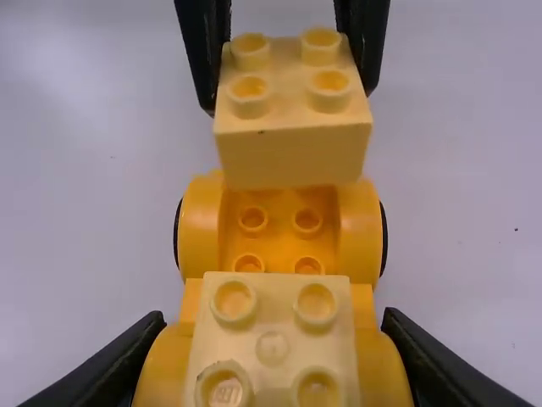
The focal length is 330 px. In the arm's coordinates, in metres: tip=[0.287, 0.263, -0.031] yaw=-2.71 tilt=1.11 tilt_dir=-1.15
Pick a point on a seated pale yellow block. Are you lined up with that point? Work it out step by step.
Seated pale yellow block: pixel (271, 331)
Spot straight below the gripper: (274, 329)
Offset right in the image ≈ -0.001 m
Offset up in the image ≈ -0.009 m
Image right, in the arm's axes = (cos(yaw), sin(yaw)) = (cos(-2.71), sin(-2.71)) = (-0.908, -0.418)
Image up, in the arm's axes = (-sin(yaw), cos(yaw)) = (0.418, -0.908)
Move = offset right × image right + offset up × image up = -0.001 × (-0.908, -0.418) + (-0.009) × (0.418, -0.908) = (-0.003, 0.009) m
Goal = tip + move = (0.287, 0.263) + (-0.003, 0.009) = (0.284, 0.272) m
Distance to move = √((-0.003)² + 0.009²) = 0.009 m
Lined up (within 0.02 m)? 0.009 < 0.02, so yes
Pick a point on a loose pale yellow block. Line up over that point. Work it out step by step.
Loose pale yellow block: pixel (292, 152)
Spot straight below the gripper: (274, 329)
Offset right in the image ≈ 0.004 m
Offset up in the image ≈ 0.022 m
Image right, in the arm's axes = (cos(yaw), sin(yaw)) = (cos(-2.71), sin(-2.71)) = (-0.908, -0.418)
Image up, in the arm's axes = (-sin(yaw), cos(yaw)) = (0.418, -0.908)
Move = offset right × image right + offset up × image up = 0.004 × (-0.908, -0.418) + 0.022 × (0.418, -0.908) = (0.006, -0.022) m
Goal = tip + move = (0.287, 0.263) + (0.006, -0.022) = (0.293, 0.241) m
Distance to move = √(0.006² + (-0.022)²) = 0.023 m
Lined up to begin with (within 0.02 m)? 0.023 ≥ 0.02, so no
